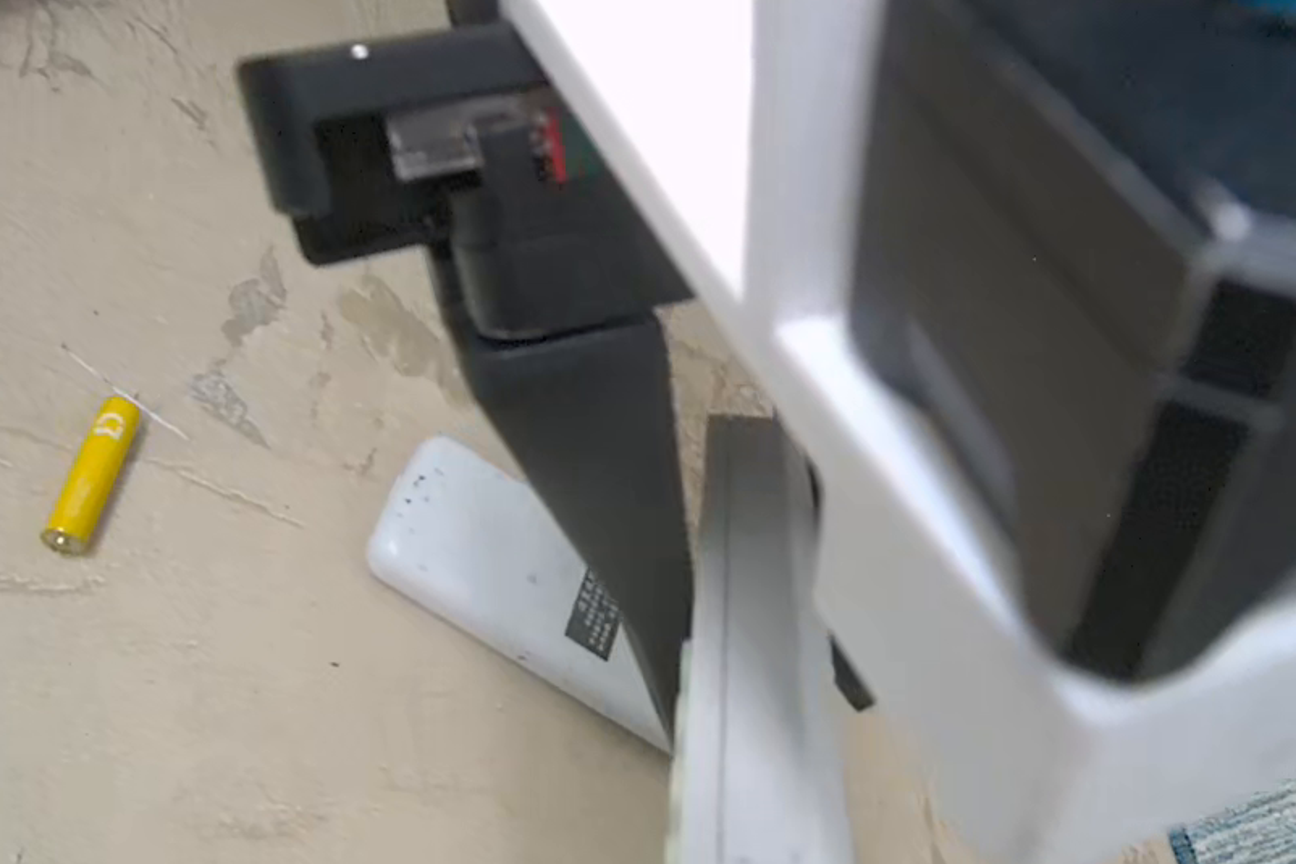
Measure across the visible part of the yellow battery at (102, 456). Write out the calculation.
Actual size ≈ 4.3 cm
Edge pixels: (61, 551), (128, 399)
Size in pixels = √((128 − 61)² + (551 − 399)²) = 166 px
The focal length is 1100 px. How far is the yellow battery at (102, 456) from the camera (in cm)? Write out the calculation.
Depth = focal length × actual size ÷ size in pixels = 1100 × 4.3 ÷ 166 = 28.5 cm
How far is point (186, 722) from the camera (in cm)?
28.2
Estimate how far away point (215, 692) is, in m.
0.29
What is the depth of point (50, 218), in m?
0.32
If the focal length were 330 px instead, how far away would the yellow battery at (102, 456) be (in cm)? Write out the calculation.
Depth = focal length × actual size ÷ size in pixels = 330 × 4.3 ÷ 166 = 8.5 cm
